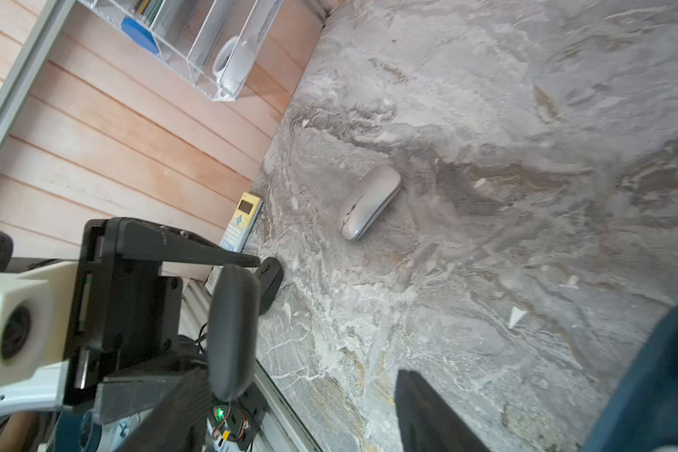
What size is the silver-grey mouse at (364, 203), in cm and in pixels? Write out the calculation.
Real size ≈ 10.9 cm
Edges: (341, 233), (393, 168)
Size in pixels = √((393 − 341)² + (233 − 168)²) = 83 px
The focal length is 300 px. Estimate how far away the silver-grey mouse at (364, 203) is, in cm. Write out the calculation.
Distance from the camera = focal length × real size ÷ size in pixels = 300 × 10.9 ÷ 83 = 39.4 cm
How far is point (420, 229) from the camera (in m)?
0.356
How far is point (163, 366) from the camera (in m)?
0.181
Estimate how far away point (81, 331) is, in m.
0.167
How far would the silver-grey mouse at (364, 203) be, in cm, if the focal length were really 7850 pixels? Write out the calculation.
Distance from the camera = focal length × real size ÷ size in pixels = 7850 × 10.9 ÷ 83 = 1030.9 cm
